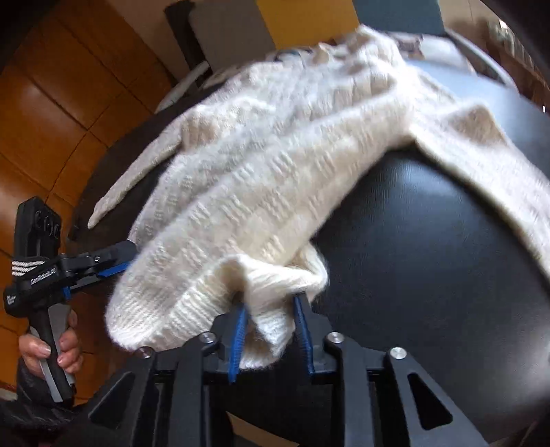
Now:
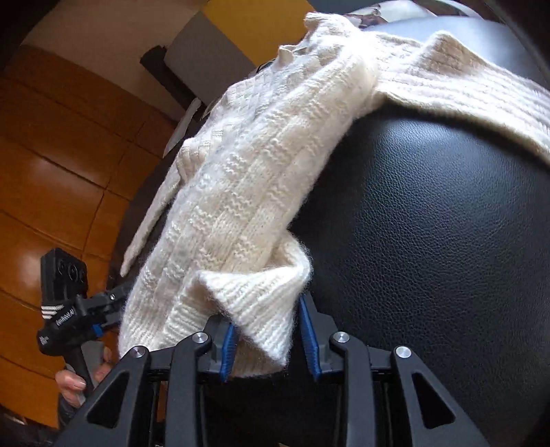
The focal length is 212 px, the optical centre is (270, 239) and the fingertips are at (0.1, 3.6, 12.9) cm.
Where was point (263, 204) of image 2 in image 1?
[300, 209]
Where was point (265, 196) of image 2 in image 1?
[304, 202]
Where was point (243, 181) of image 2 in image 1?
[288, 183]
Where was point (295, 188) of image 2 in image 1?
[329, 202]
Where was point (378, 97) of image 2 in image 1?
[408, 138]
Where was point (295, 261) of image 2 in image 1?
[315, 270]
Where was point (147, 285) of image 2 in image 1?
[156, 261]
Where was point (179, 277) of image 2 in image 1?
[200, 262]
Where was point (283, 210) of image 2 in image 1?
[315, 220]
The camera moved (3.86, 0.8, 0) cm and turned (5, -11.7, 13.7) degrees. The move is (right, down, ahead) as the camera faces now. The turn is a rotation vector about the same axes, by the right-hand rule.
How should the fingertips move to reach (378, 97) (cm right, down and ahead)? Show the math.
Same point in image 1: (408, 138)
Lens distortion: large, but it has little effect on this depth
Corrected for the turn = (408, 138) rotated by (-5, 11.7, -13.7) degrees = (439, 108)
Shift in x = 439 - 378 = 61 px
Pixels from centre = 439 - 270 = 169 px
Depth = (focal length * move right - pixels from centre * move ahead) / shift = (212 * 3.86 - 169 * 0) / 61 = (818.32 - 0) / 61 = 818.32 / 61 = 13.4 cm
Right of the camera ~ 9.3 cm
Down from the camera ~ -12.2 cm
Offset = (right, down, depth) - fingertips = (9.3, -12.2, 13.4) - (0.1, 3.6, 12.9) = (9.2, -15.8, 0.5) cm
Between the fingers? no
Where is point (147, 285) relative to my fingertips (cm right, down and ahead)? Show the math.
Same point in image 1: (156, 261)
Lens distortion: large, but it has little effect on this depth
Corrected for the turn = (156, 261) rotated by (-5, 11.7, -13.7) degrees = (215, 297)
Shift in x = 215 - 147 = 68 px
Pixels from centre = 215 - 270 = -55 px
Depth = (focal length * move right - pixels from centre * move ahead) / shift = (212 * 3.86 - (-55) * 0) / 68 = (818.32 - 0) / 68 = 818.32 / 68 = 12.0 cm
Right of the camera ~ -8.1 cm
Down from the camera ~ 3.0 cm
Offset = (right, down, depth) - fingertips = (-8.1, 3.0, 12.0) - (0.1, 3.6, 12.9) = (-8.2, -0.6, -0.9) cm
Between the fingers? no
